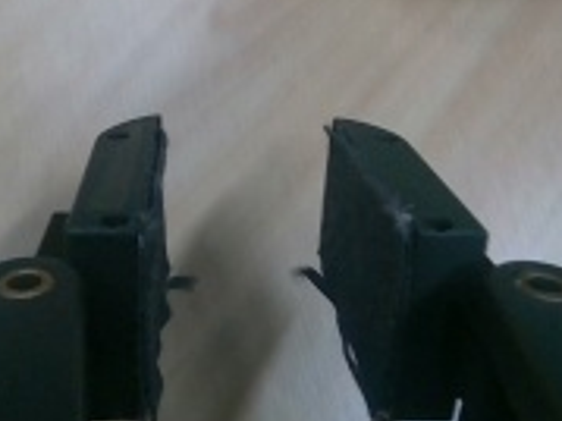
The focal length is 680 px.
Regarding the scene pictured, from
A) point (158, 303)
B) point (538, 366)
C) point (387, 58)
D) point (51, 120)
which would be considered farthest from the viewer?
point (387, 58)

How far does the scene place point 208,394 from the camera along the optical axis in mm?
114

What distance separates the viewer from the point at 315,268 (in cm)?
12.7

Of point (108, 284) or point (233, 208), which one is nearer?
point (108, 284)

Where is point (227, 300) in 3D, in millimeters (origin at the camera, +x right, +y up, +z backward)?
(-10, -15, -121)

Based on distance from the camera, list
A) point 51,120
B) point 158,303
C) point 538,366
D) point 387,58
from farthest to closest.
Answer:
point 387,58 → point 51,120 → point 158,303 → point 538,366

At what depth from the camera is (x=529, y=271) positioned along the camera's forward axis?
0.078 meters

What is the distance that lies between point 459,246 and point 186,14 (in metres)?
0.086

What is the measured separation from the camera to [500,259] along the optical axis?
0.446ft

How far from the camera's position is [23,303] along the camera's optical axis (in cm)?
6.7

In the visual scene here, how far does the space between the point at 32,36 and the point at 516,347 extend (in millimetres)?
106

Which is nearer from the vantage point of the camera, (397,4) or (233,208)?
(233,208)

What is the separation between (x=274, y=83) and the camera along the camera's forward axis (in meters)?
0.139

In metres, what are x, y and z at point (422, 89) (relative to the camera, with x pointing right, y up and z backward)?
(0.029, 0.025, -0.146)

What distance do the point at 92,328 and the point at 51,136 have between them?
0.189ft

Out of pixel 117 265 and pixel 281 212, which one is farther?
pixel 281 212

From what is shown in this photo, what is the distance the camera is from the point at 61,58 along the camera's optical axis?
0.130m

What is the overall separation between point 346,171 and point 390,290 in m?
0.020

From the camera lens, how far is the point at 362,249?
3.52 inches

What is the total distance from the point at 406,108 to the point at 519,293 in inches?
2.97

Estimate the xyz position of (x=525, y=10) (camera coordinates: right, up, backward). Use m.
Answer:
(0.055, 0.046, -0.160)

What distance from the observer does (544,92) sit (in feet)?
0.501

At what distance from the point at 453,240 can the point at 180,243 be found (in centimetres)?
5.8
